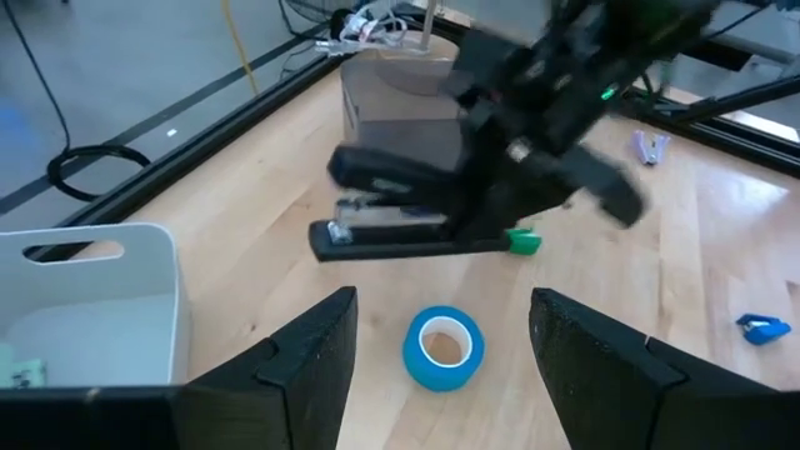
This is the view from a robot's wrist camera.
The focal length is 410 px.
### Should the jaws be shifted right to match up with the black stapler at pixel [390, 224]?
no

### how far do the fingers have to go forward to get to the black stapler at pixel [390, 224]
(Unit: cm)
16.6 cm

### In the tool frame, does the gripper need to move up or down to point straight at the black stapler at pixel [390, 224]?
down

